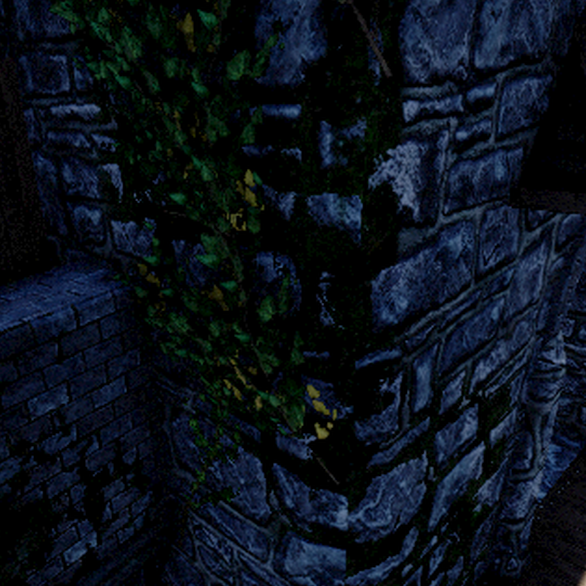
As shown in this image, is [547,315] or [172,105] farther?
[547,315]

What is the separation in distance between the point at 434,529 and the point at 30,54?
541cm

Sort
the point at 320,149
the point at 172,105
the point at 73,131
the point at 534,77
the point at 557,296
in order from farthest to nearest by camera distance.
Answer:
the point at 557,296 > the point at 73,131 > the point at 534,77 > the point at 172,105 > the point at 320,149

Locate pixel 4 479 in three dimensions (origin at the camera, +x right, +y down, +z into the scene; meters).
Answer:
(-2.13, 1.38, 4.03)

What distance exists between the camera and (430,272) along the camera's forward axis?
13.4 feet

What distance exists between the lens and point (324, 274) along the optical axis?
145 inches

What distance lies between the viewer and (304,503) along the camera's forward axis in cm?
435

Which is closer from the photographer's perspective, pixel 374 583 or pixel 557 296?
pixel 374 583

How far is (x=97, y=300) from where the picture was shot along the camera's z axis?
4520 mm

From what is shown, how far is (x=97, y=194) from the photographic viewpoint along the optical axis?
4.95 m

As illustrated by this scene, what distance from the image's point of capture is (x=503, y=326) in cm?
541

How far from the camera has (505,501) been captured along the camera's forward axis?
6912mm

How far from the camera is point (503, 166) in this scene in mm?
4567

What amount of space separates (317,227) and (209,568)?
3774 mm

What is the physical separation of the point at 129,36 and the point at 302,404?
8.67 ft

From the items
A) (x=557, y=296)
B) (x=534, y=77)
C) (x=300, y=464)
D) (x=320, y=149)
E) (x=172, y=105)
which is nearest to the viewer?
(x=320, y=149)

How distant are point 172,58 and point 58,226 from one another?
8.11 feet

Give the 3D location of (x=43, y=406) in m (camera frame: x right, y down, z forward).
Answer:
(-1.89, 0.87, 4.22)

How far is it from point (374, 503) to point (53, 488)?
251 cm

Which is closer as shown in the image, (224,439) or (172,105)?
(172,105)

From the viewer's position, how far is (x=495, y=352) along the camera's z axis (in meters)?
5.43

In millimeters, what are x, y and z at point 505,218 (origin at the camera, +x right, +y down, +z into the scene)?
(1553, -523, 4833)

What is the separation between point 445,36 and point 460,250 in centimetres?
141
